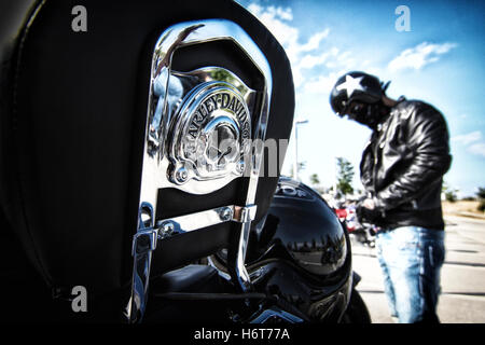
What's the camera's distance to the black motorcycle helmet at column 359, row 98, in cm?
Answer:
The black motorcycle helmet at column 359, row 98 sits about 136.9 centimetres away.
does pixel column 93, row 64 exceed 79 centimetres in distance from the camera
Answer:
no
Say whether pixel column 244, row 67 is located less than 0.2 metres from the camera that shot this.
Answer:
no
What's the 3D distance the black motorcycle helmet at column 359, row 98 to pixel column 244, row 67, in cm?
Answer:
About 102.0 centimetres apart.
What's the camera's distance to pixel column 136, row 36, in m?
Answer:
Roughly 0.381 metres from the viewpoint.
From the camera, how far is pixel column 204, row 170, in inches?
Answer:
Pixel column 204, row 170 sits about 18.5 inches away.
